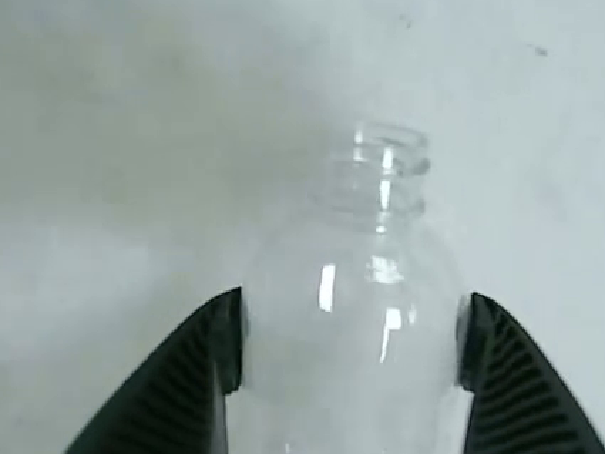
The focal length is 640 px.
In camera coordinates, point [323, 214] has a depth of 14.7 centimetres.
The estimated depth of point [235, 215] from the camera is 14.8 centimetres.
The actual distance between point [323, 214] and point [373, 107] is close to 2.6 centimetres.
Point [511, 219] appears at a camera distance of 15.3 centimetres.
